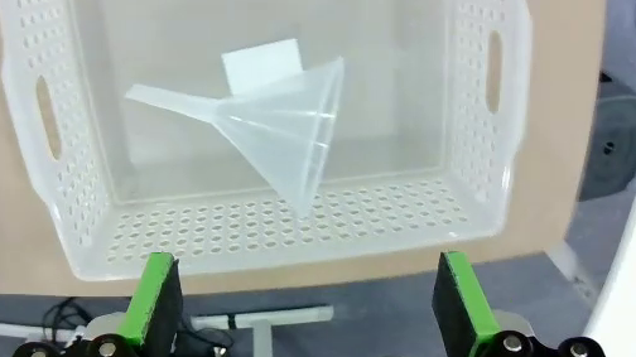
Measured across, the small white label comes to 27 millimeters.
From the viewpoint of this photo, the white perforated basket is 278 millimeters away.
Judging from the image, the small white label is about 50 millimeters long.
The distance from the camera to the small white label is 300 millimeters.
